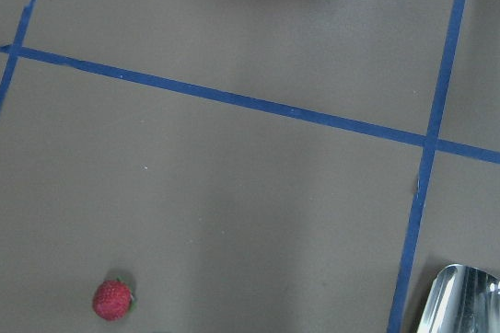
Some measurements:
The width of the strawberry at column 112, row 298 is three centimetres.
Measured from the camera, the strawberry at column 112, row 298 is thirty-five centimetres away.
